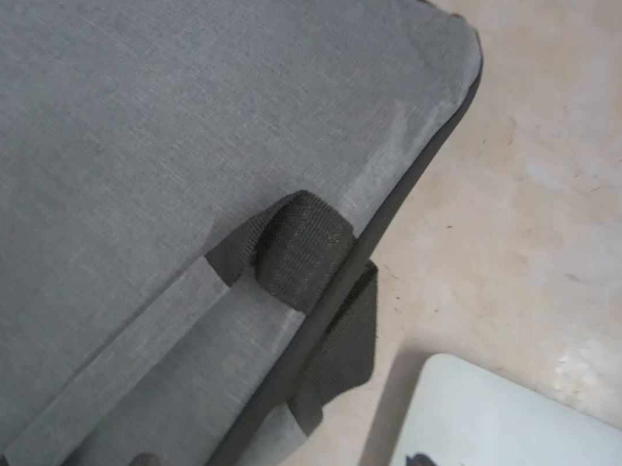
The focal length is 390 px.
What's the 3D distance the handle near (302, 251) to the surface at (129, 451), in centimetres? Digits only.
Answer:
8.6
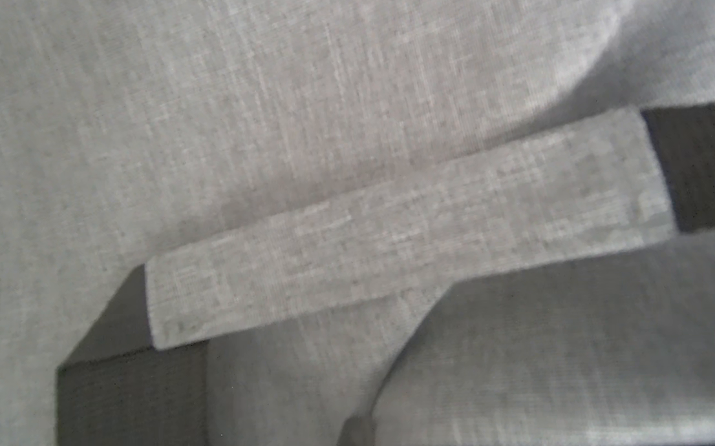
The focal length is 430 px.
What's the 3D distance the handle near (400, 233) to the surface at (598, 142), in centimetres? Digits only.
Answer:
3.7
